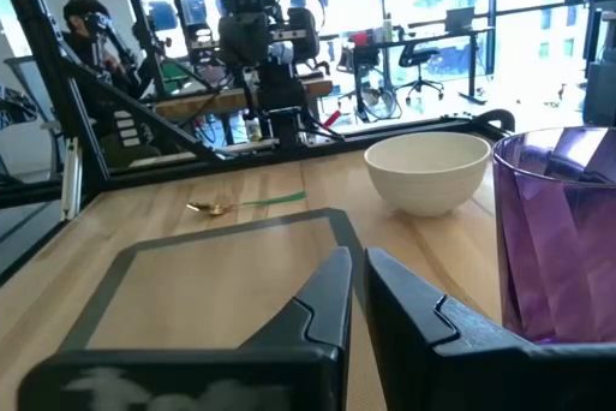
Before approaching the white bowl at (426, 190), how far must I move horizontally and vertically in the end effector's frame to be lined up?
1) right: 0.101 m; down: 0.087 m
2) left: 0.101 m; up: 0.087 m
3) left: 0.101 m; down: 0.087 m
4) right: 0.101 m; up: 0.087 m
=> 1
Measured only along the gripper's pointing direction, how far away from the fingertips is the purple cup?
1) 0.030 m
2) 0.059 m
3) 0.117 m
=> 2
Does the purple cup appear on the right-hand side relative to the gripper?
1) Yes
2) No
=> 1
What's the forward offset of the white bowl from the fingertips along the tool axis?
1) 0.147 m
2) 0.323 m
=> 2
